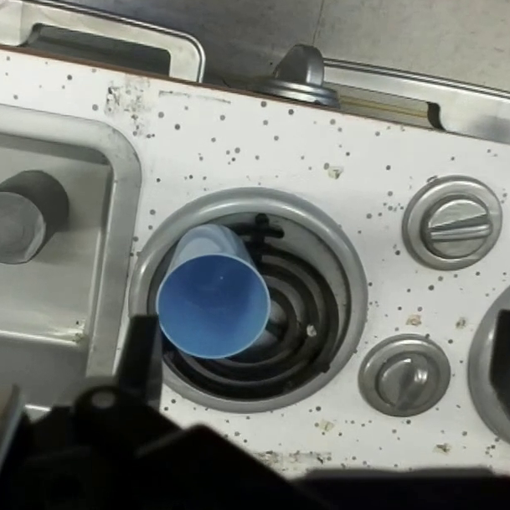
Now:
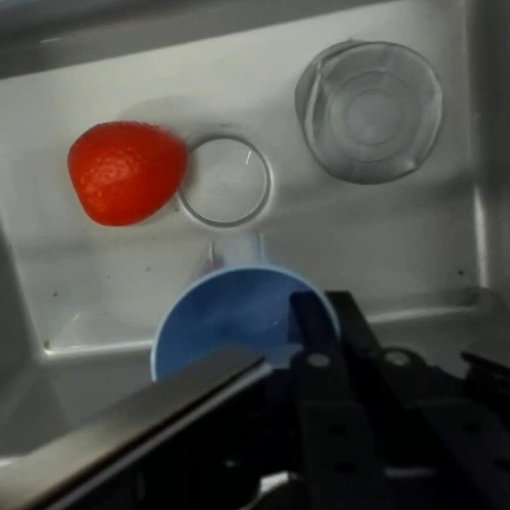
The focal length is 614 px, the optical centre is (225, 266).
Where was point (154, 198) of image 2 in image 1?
out of view
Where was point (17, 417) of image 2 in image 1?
out of view
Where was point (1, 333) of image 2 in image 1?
out of view
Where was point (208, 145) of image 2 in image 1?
out of view
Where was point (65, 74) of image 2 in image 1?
out of view
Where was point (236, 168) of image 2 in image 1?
out of view
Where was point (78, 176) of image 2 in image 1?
out of view
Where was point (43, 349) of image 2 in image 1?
out of view
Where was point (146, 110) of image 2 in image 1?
out of view
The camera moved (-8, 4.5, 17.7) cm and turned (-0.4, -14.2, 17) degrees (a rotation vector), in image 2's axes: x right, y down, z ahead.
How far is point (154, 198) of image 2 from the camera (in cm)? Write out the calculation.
Match in image 1: out of view, so can't triangulate
Depth by eye ≈ 23.6 cm
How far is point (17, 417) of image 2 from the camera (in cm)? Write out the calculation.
Match in image 1: out of view, so can't triangulate
Depth by eye ≈ 26.1 cm
